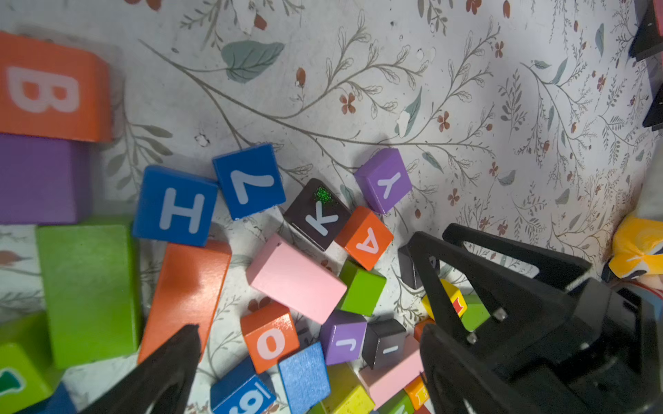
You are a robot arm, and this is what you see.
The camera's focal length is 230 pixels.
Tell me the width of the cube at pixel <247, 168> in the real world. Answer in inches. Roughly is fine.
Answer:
Close to 1 inch.
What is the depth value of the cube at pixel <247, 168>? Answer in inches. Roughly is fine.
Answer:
Maybe 4 inches.
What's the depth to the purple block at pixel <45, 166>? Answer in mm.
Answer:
I'd estimate 84 millimeters.
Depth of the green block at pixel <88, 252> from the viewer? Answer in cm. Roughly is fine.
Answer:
It's roughly 9 centimeters from the lens.
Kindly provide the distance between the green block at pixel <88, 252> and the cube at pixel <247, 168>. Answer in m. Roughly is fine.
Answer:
About 0.07 meters, straight-line.
